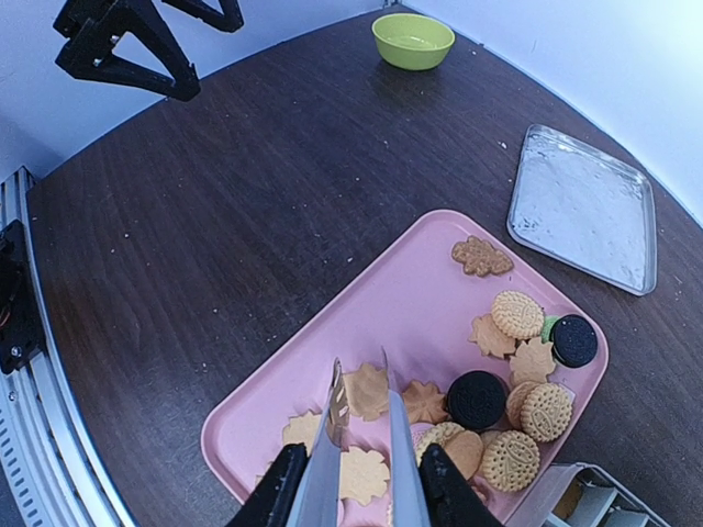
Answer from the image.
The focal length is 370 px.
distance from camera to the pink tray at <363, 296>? 311 millimeters.
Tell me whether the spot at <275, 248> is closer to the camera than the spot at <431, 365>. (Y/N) N.
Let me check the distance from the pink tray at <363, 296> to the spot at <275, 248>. 92 millimeters.
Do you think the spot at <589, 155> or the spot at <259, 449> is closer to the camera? The spot at <259, 449>.
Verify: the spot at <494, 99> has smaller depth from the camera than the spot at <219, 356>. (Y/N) N.
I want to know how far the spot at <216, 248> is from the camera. 332 millimeters.
